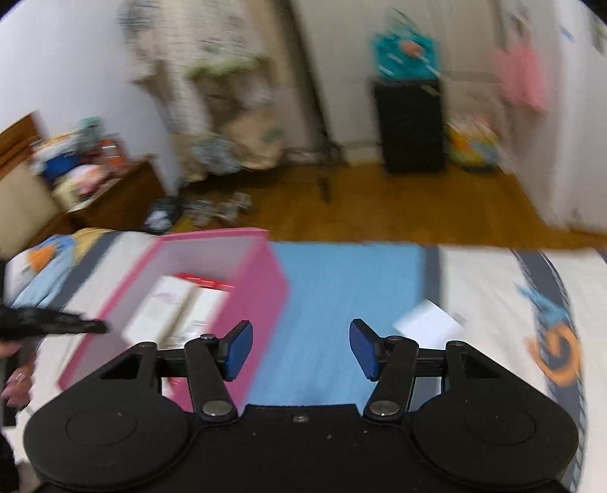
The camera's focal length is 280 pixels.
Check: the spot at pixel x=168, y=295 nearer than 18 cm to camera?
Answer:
no
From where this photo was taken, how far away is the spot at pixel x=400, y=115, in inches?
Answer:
46
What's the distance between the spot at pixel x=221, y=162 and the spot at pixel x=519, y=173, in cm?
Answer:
168
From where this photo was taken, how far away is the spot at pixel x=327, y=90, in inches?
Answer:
52
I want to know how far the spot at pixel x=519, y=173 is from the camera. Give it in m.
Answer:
1.10
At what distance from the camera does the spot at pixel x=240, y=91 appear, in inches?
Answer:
54
